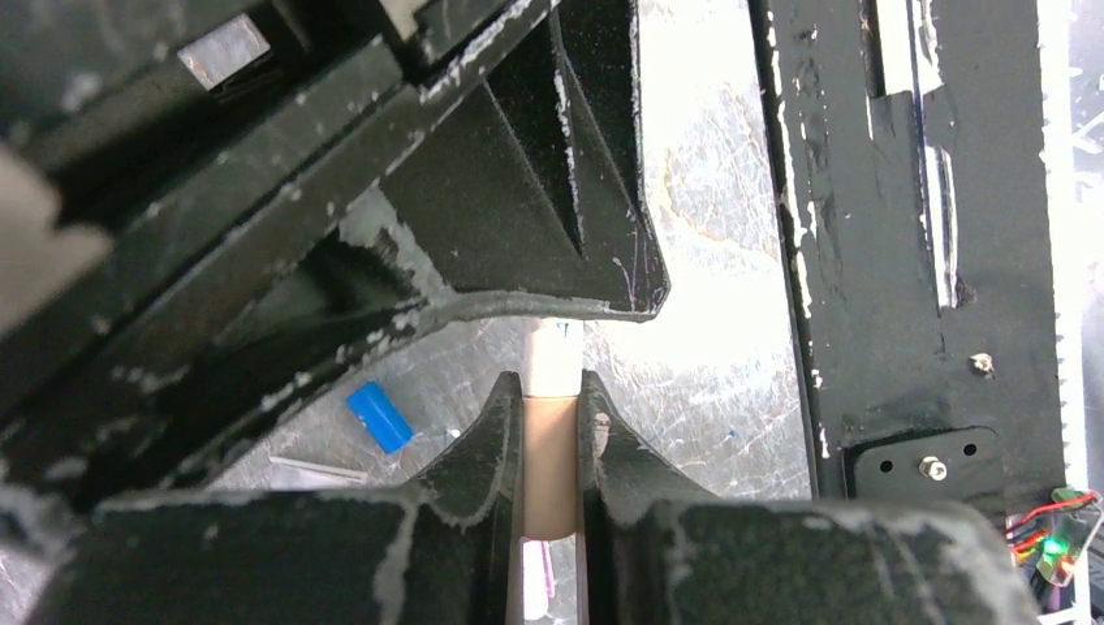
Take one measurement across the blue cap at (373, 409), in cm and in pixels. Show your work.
Actual span ~ 3.1 cm
Edge pixels: (358, 389), (401, 447)
Span in pixels = sqrt((401 - 358)**2 + (447 - 389)**2) = 72 px
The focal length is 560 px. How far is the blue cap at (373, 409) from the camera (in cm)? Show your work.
Depth = focal length * actual span / span in pixels = 560 * 3.1 / 72 = 24.1 cm
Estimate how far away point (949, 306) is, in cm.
25.4
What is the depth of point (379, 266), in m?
0.06
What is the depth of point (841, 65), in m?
0.24
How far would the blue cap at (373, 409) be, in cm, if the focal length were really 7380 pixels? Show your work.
Depth = focal length * actual span / span in pixels = 7380 * 3.1 / 72 = 317.8 cm
